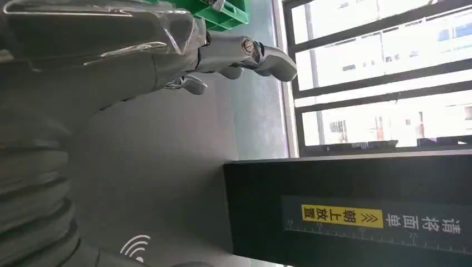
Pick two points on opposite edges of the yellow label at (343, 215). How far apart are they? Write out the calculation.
Real size: about 7.3 cm
Edge pixels: (302, 212), (382, 219)
Size in the image = sqrt((382 - 302)^2 + (219 - 212)^2) = 80 px
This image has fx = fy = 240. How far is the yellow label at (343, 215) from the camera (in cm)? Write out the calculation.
Distance from the camera = focal length * real size / size in the image = 240 * 7.3 / 80 = 21.9 cm
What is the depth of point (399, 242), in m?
0.206
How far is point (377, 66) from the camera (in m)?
1.050
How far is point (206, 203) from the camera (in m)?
0.264
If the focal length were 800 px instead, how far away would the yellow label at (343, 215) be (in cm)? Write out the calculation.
Distance from the camera = focal length * real size / size in the image = 800 * 7.3 / 80 = 73.0 cm
